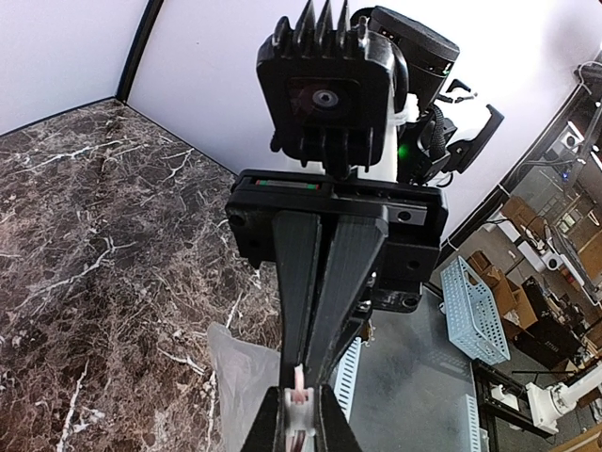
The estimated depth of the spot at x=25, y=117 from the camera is 50.9 cm.
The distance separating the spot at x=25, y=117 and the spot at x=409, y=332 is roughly 99.8 cm.
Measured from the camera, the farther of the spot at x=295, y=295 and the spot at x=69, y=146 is the spot at x=69, y=146.
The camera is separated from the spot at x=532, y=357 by 273.9 cm.
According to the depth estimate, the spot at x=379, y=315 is 67.5 cm from the camera.
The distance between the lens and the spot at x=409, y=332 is 68.4 cm.
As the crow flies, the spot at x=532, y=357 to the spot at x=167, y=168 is 396.9 cm.
